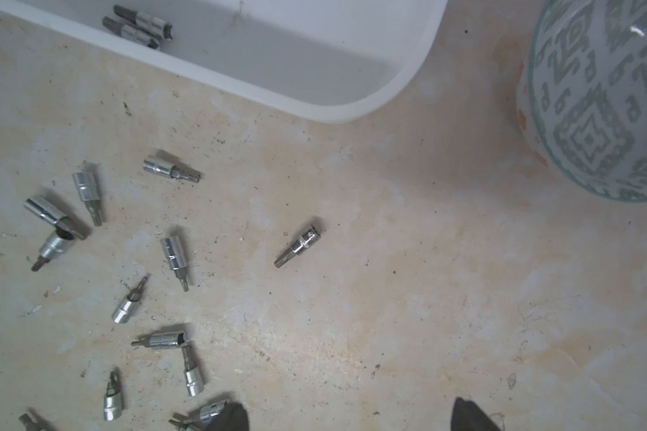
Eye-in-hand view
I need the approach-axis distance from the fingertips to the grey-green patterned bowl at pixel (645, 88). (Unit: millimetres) 135
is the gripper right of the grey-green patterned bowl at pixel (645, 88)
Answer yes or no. No.
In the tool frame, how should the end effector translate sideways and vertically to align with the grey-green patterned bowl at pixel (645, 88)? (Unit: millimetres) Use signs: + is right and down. 175, -84
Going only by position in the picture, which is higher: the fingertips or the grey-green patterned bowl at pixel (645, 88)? The grey-green patterned bowl at pixel (645, 88).
